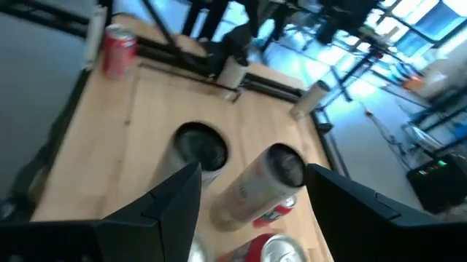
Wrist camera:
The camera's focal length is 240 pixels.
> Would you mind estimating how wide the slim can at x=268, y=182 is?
2.0 inches
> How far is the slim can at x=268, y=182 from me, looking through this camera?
9.4 inches
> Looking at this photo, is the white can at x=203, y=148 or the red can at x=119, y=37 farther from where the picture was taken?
the red can
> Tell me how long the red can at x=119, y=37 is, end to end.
5.0 inches
